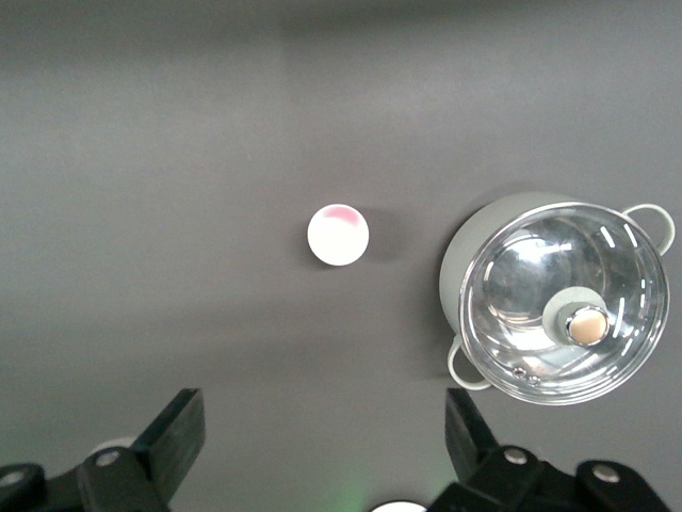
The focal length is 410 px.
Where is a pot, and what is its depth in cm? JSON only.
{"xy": [552, 264], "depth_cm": 55.3}
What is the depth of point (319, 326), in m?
0.63
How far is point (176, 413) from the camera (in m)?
0.13
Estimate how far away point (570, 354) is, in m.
0.52
